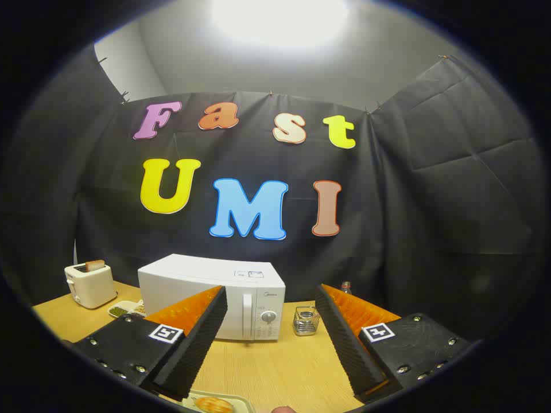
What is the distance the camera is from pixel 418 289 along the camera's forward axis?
52.0cm

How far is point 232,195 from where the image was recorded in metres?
0.833

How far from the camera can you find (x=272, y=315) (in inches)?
15.57

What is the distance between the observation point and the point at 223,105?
913 millimetres

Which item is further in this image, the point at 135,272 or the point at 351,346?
the point at 135,272

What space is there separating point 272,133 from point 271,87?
0.918 m

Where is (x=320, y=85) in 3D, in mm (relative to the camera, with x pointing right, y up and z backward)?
(430, 1339, -1400)

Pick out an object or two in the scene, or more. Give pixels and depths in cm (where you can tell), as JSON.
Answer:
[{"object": "wooden table", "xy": [275, 367]}, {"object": "white microwave", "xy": [232, 307], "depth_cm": 38.3}, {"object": "metal mesh holder", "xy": [306, 320]}, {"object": "small dish", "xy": [127, 310]}, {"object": "cream toaster", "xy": [90, 285]}, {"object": "pale tray", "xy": [232, 399]}]

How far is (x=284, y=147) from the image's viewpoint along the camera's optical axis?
0.900m

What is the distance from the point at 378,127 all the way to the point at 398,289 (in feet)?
3.281

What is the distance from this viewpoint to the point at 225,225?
809mm

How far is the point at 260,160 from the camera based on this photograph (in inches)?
34.37

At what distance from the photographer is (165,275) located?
1.217ft

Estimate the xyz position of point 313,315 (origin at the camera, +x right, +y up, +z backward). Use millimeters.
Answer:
(125, -410, -510)

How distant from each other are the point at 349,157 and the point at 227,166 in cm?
62.9

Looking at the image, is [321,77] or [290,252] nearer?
[290,252]

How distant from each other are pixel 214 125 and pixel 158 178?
1.385ft

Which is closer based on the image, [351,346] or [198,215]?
[351,346]
